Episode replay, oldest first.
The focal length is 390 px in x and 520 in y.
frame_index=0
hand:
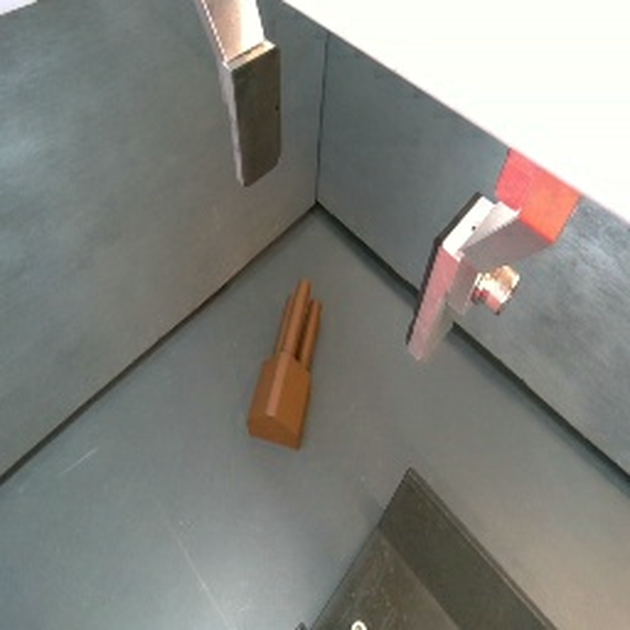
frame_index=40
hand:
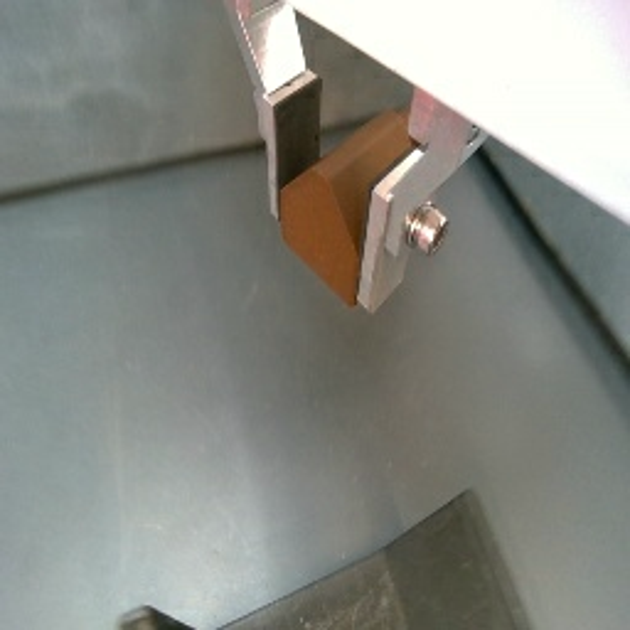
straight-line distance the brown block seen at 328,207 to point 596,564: 15.7 centimetres
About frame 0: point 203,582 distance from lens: 25.3 centimetres
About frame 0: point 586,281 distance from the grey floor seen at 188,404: 31.7 centimetres
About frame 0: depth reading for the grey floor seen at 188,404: 31.2 centimetres
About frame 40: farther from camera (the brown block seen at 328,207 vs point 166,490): point 166,490
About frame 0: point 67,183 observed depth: 29.2 centimetres
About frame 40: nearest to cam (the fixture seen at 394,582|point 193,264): the fixture seen at 394,582
